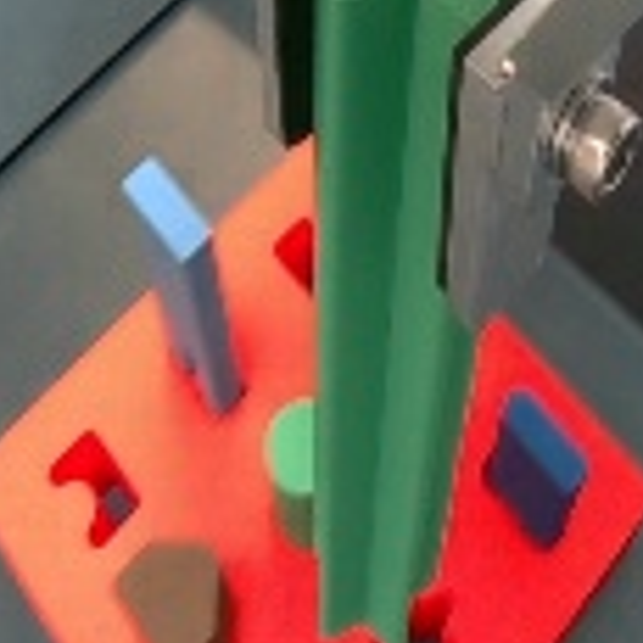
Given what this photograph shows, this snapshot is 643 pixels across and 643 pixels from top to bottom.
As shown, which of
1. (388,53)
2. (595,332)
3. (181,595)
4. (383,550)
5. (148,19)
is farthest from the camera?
(148,19)

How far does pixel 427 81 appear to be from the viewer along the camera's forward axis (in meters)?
0.134

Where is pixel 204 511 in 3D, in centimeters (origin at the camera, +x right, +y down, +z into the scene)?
(-5.3, 6.5, 40.0)

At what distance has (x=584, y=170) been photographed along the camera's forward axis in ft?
0.359

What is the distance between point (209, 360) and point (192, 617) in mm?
89

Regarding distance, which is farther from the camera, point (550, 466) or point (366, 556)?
point (550, 466)

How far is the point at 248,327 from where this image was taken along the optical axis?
1.435ft

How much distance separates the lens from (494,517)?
1.287ft

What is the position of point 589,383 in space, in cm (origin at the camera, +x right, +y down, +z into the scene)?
(14.7, 2.5, 47.1)

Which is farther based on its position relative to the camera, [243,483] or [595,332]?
[595,332]

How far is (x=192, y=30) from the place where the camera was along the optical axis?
0.586m

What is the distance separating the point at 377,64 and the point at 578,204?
373mm

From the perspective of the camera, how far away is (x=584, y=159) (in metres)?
0.109

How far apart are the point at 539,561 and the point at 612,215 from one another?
162 mm

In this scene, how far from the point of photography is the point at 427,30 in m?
0.131

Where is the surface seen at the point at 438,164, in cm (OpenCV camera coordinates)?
(1.9, -1.9, 13.9)

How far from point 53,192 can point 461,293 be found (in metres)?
0.449

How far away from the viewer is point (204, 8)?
0.593m

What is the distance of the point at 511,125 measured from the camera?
111 millimetres

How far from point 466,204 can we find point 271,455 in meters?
0.242

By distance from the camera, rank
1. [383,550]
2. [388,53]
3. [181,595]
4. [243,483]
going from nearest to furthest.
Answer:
[388,53], [383,550], [181,595], [243,483]

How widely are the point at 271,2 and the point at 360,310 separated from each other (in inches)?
1.78

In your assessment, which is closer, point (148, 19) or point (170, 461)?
point (170, 461)
